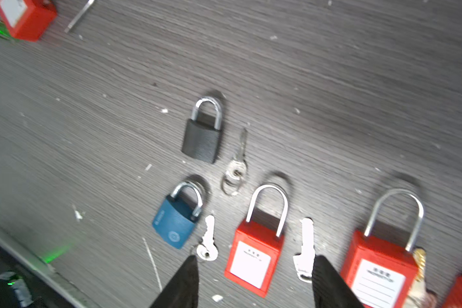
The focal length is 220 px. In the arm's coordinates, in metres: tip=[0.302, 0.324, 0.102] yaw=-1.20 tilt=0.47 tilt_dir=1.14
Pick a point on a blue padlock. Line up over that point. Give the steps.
Blue padlock: at (176, 224)
Spot straight below the gripper: (289, 198)
Error right in the image ≈ -0.102 m
Error up in the image ≈ -0.034 m
Image right, in the arm's axes = (cos(yaw), sin(yaw)) = (cos(-1.20), sin(-1.20)) = (0.362, -0.932)
Image up, in the arm's axes = (-sin(yaw), cos(yaw)) = (0.932, 0.362)
Move = error right * image right + error up * image up = -0.102 * (0.362, -0.932) + (-0.034) * (0.932, 0.362) = (-0.069, 0.083) m
New position = tip + move = (0.302, 0.324) + (-0.069, 0.083) = (0.233, 0.407) m
Distance to move = sqrt((-0.069)^2 + 0.083^2) = 0.108 m
Lined up before the move (within 0.02 m)? 0.108 >= 0.02, so no
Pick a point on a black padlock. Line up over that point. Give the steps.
Black padlock: at (202, 140)
Spot straight below the gripper: (289, 198)
Error right in the image ≈ -0.073 m
Error up in the image ≈ 0.039 m
Image right, in the arm's axes = (cos(yaw), sin(yaw)) = (cos(-1.20), sin(-1.20)) = (0.362, -0.932)
Image up, in the arm's axes = (-sin(yaw), cos(yaw)) = (0.932, 0.362)
Move = error right * image right + error up * image up = -0.073 * (0.362, -0.932) + 0.039 * (0.932, 0.362) = (0.010, 0.082) m
New position = tip + move = (0.302, 0.324) + (0.010, 0.082) = (0.312, 0.406) m
Distance to move = sqrt(0.010^2 + 0.082^2) = 0.083 m
Lined up before the move (within 0.02 m)? 0.083 >= 0.02, so no
